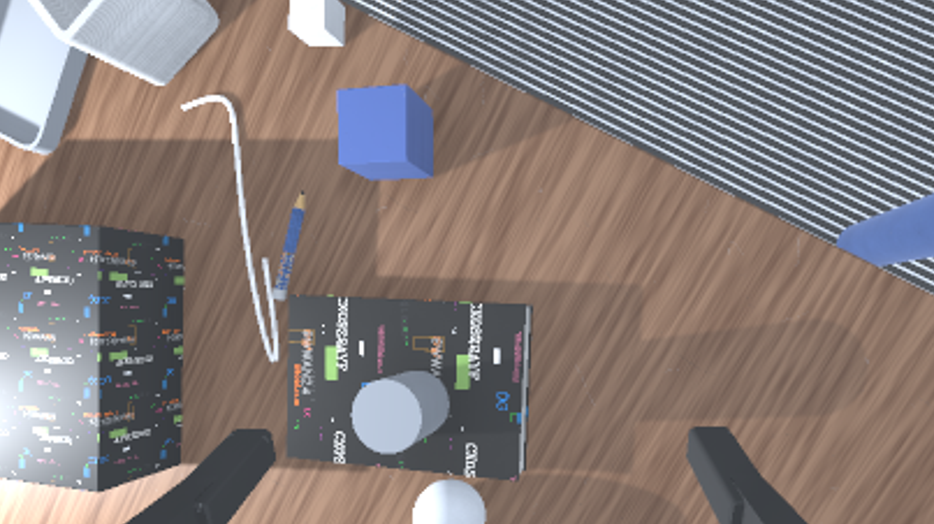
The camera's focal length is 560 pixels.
Is the pencil seen at [290, 249] positioned to the left or right of the gripper in this frame? Reply in plain English.
The lateral correction needed for the pencil seen at [290, 249] is to the left.
I need to line up with the block seen at [385, 133]. How far sideways? Reply in plain English.
In the left-right direction, the block seen at [385, 133] is displaced from the claw by 92 millimeters left.
Is the cylinder seen at [399, 411] left or right of the gripper, and by how much? Reply in plain English.
Laterally, the cylinder seen at [399, 411] lies away from the gripper tips by 76 millimeters left.
In which lateral direction, left or right, does the cube seen at [316, 17] sit relative to the gripper? Reply in plain English.
To grasp the cube seen at [316, 17], the jaws have to slide left.
Should the hand be moved left or right to match up with the point at [288, 253]? Reply in plain English.
In this image, the point at [288, 253] sits on the gripper's left.
Left or right: where is the book seen at [411, 341] relative to the jaws? Reply in plain English.
Relative to the gripper, the book seen at [411, 341] is on the left.
